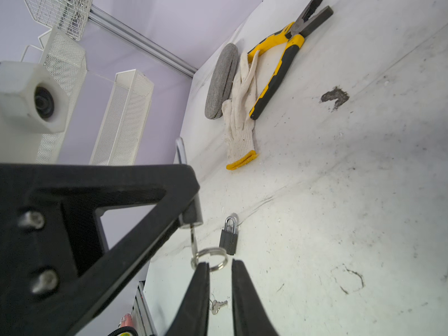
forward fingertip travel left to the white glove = 279 millimeters.
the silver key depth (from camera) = 282 millimeters.
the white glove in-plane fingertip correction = Right: 38 millimeters, up: 20 millimeters.
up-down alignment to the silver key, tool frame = Down: 218 millimeters.
